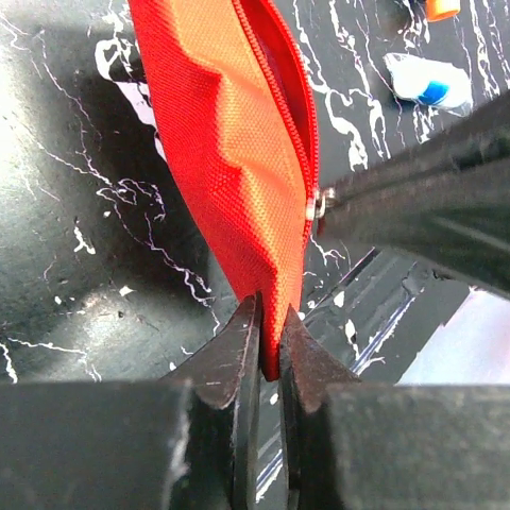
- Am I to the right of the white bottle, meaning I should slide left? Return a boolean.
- False
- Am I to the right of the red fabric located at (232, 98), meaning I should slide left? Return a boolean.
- True
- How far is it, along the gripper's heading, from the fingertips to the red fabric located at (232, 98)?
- Approximately 2.6 centimetres
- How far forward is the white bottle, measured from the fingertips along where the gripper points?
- Approximately 26.7 centimetres
